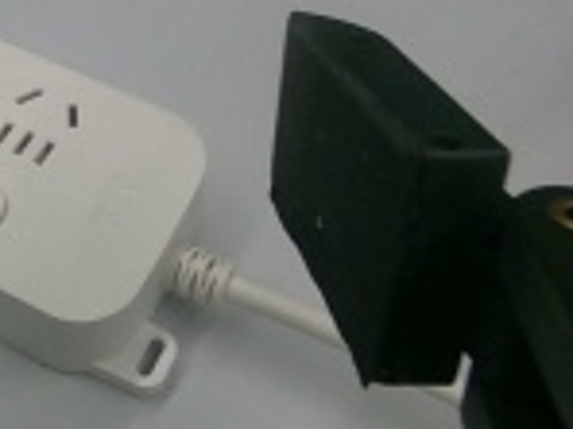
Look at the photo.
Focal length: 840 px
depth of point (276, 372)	0.227 meters
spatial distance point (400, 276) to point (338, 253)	0.013 meters
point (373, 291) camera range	0.092 meters
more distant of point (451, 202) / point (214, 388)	point (214, 388)
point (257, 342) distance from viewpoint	0.230 meters
